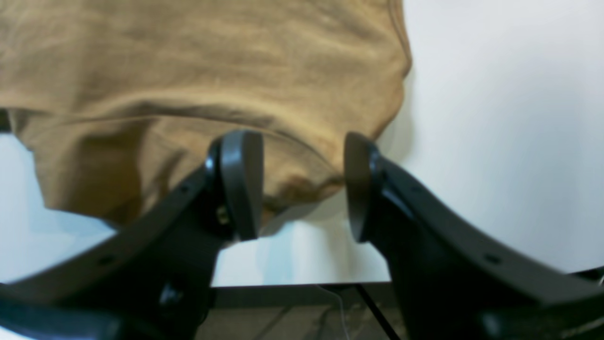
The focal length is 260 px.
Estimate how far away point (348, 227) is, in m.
0.176
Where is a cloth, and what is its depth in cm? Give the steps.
Pixel: (137, 76)
Endpoints: (9, 112), (397, 112)
Apparent size = 397 - 9 = 388 px
True size ~ 21.6 cm
Distance from the camera = focal length * true size / apparent size = 260 * 21.6 / 388 = 14.5 cm
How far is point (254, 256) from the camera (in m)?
0.168
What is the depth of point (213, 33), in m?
0.153
